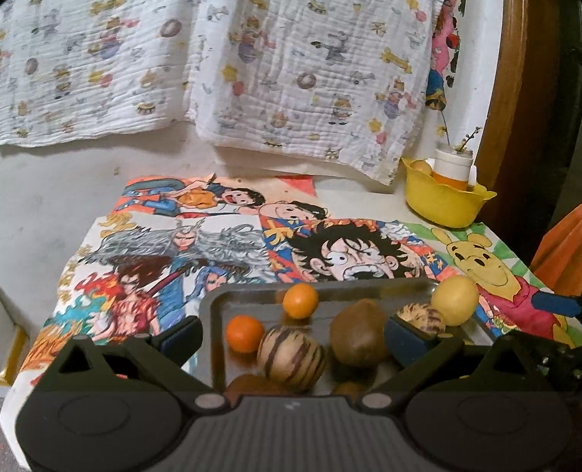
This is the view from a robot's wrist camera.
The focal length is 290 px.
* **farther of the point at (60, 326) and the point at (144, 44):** the point at (144, 44)
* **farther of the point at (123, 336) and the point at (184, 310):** the point at (184, 310)
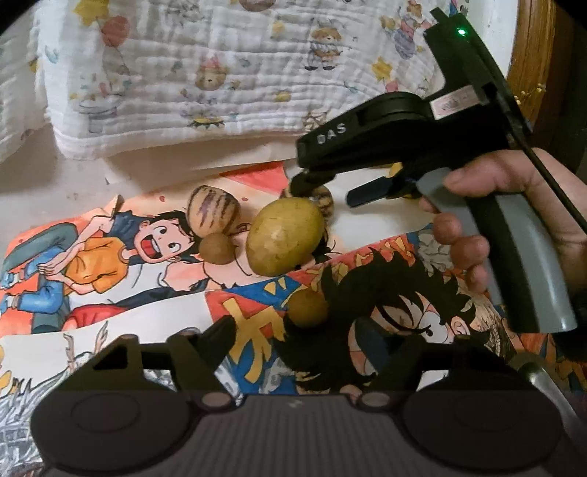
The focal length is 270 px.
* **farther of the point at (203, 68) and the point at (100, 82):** the point at (203, 68)
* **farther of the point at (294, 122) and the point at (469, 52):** the point at (294, 122)
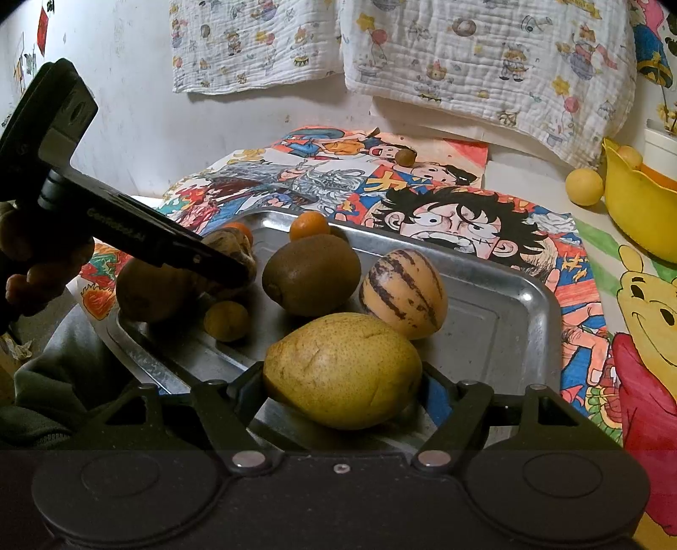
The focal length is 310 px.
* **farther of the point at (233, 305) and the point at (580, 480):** the point at (233, 305)
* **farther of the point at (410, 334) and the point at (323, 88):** the point at (323, 88)
